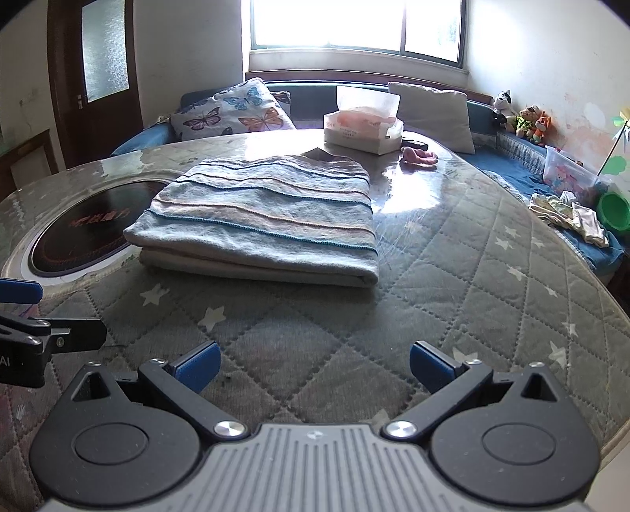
Q: How far off is the quilted table located at x=452, y=275 from the striped garment located at x=267, y=220? In inches, please. Digits only.
A: 6.3
Q: Could you check which is nearer to the camera, the striped garment located at x=267, y=220 or the spot at pixel x=387, y=411?
A: spot at pixel x=387, y=411
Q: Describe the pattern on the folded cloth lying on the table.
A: Thin stripes
Q: distance from camera to the quilted table located at x=452, y=275? In inches, please. Digits only.
A: 8.7
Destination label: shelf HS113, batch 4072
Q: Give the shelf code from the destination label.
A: HS113
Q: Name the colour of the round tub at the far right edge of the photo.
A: Green
Q: Is the spot at pixel x=361, y=131 or is the spot at pixel x=294, y=190 the farther one from the camera?
A: spot at pixel x=361, y=131
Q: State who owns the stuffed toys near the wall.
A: The photo can't show who owns the stuffed toys.
